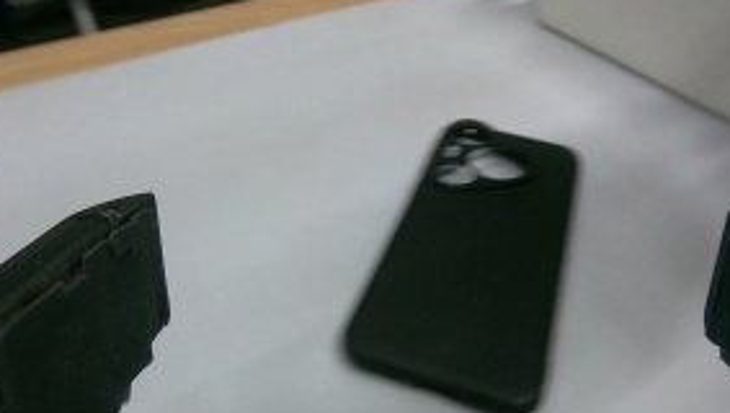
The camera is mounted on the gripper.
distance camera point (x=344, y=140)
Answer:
It's roughly 12.6 in from the lens.
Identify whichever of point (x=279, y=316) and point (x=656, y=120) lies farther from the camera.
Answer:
The more distant is point (x=656, y=120).
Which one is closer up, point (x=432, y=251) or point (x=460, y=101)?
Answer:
It looks like point (x=432, y=251) is nearer.
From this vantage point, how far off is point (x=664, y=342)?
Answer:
Roughly 8.7 in from the viewpoint.
